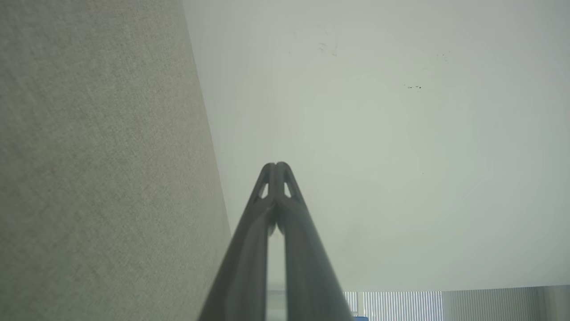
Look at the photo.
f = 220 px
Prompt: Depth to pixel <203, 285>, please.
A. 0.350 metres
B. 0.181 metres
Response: A.

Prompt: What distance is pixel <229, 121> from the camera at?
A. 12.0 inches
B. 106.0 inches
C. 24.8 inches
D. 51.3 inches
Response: C.

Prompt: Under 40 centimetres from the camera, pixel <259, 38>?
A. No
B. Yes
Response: A.

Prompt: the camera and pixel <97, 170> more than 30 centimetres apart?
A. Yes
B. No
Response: B.

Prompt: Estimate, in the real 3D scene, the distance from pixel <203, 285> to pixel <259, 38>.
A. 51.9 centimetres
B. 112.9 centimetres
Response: A.

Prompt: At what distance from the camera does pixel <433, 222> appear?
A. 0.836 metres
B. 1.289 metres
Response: A.

